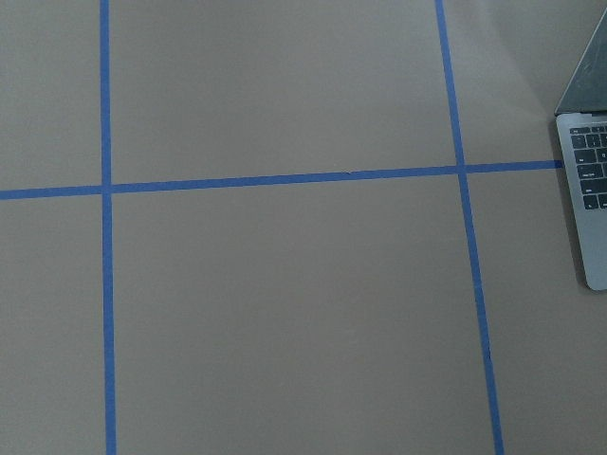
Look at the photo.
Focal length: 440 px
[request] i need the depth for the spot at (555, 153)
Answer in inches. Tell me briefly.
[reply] About 21.0 inches from the camera.
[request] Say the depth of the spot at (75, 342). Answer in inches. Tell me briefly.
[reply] About 18.0 inches from the camera.
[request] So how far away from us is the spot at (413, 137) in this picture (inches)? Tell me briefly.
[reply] 20.5 inches.
